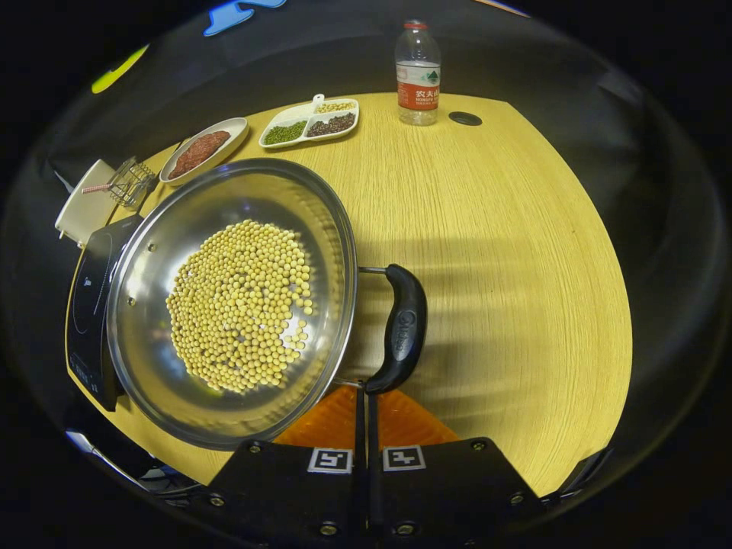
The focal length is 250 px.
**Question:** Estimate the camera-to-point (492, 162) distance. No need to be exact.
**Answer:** around 0.26 meters

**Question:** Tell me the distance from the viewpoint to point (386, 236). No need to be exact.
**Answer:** around 0.23 meters

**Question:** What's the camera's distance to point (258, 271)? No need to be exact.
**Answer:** around 0.21 meters

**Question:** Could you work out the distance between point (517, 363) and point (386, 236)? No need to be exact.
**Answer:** around 0.18 meters

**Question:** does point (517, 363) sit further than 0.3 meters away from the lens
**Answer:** no

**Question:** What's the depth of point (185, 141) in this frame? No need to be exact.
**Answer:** around 0.44 meters

